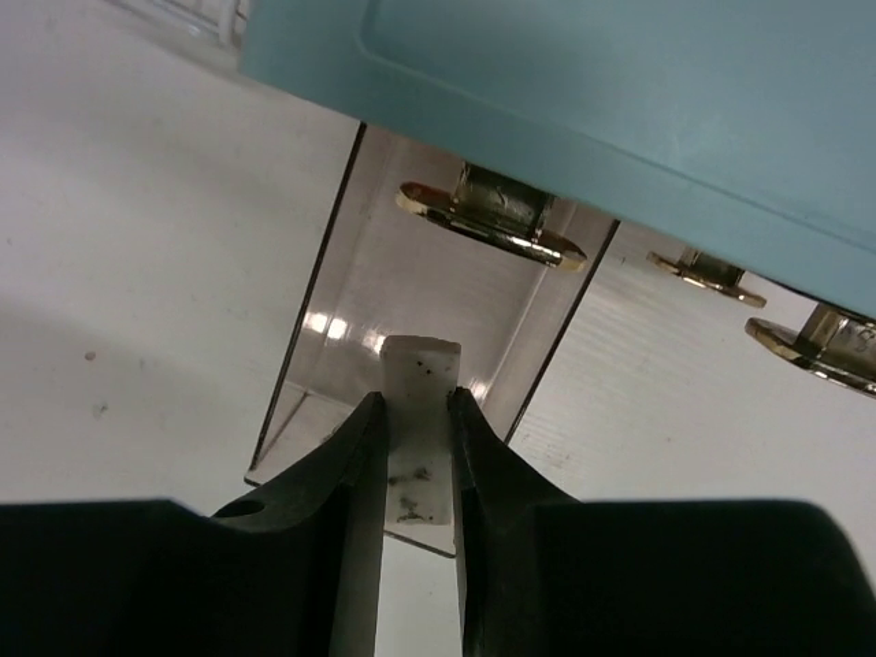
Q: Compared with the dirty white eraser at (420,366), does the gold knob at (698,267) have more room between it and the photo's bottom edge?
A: yes
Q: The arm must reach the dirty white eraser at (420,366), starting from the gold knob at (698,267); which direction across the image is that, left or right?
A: left
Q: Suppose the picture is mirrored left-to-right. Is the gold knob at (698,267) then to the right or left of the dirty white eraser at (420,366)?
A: left
